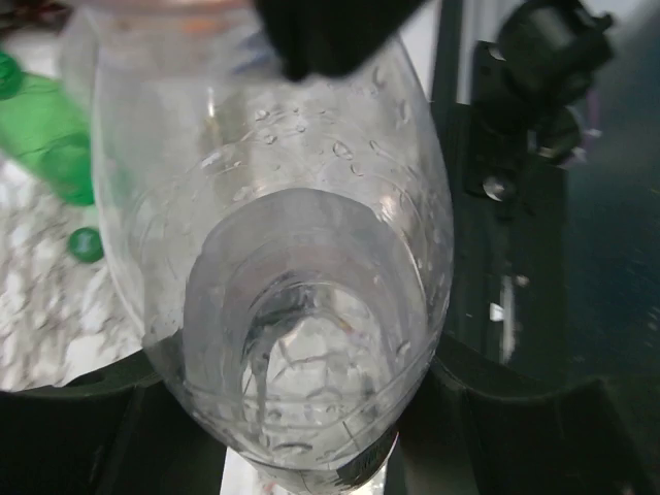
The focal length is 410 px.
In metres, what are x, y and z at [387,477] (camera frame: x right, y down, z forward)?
(0.045, 0.186, 0.331)

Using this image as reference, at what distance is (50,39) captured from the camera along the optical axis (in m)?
0.402

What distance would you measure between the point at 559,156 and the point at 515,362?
23.6 centimetres

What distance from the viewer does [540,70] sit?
32.4cm

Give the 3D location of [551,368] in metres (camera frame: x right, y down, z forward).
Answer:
(0.204, 0.108, 0.373)

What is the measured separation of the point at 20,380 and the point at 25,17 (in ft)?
1.086

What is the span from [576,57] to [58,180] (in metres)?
0.406

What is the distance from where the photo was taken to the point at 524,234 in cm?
41.0

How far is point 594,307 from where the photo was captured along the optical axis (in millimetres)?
398

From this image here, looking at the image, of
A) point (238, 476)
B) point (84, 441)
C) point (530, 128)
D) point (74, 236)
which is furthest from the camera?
point (530, 128)

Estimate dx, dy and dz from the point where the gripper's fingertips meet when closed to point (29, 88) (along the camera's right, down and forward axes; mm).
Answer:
(-177, -118, 93)

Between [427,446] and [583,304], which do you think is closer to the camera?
[427,446]

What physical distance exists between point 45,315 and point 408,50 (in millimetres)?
452

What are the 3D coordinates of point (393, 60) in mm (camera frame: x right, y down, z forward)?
(69, -220, 459)

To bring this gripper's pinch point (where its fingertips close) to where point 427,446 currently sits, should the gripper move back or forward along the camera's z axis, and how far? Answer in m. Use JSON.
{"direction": "back", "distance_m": 0.066}

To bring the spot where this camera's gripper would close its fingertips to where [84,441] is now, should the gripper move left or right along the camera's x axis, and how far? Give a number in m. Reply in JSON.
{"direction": "left", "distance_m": 0.027}

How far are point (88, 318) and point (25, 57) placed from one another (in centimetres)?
27.2

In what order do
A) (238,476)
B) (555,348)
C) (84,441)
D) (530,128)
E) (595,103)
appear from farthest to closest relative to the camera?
(595,103) → (530,128) → (555,348) → (238,476) → (84,441)

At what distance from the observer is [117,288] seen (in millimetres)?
339

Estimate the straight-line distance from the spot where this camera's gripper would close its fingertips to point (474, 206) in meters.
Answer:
0.313

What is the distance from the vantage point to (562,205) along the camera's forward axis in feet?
1.400

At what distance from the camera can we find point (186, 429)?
8.5 cm

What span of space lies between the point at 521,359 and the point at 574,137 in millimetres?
262

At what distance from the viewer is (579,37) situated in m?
0.305

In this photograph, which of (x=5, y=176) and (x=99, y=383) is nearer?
(x=99, y=383)

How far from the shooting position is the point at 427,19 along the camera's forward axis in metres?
0.482

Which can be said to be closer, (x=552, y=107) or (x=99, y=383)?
(x=99, y=383)
